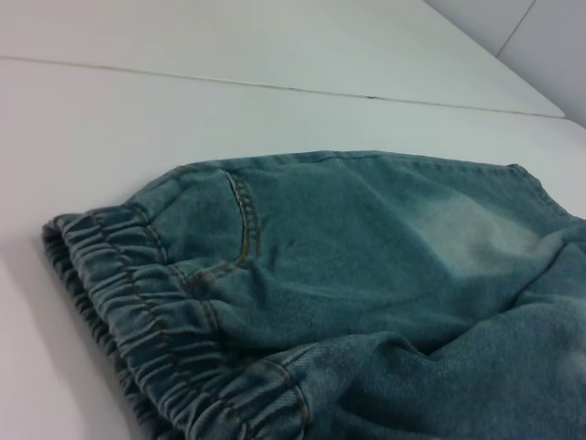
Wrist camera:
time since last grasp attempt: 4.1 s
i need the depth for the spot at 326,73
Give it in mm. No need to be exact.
The z-distance from the camera to the spot at 326,73 is 571 millimetres.
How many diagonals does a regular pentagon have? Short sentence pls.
A regular pentagon has five diagonals.
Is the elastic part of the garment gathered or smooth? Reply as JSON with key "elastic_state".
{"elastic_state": "gathered"}
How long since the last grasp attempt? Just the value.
4.1 s
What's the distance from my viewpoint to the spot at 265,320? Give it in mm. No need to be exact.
The camera sees the spot at 265,320 at a depth of 243 millimetres.
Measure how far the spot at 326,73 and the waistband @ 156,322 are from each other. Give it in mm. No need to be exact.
Straight-line distance, the spot at 326,73 to the waistband @ 156,322: 417 millimetres.
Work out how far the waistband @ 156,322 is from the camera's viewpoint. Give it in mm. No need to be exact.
The camera is separated from the waistband @ 156,322 by 211 millimetres.
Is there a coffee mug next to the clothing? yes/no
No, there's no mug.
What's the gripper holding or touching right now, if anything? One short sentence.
No gripper is visible in the frame, so I can't see it holding or touching anything.
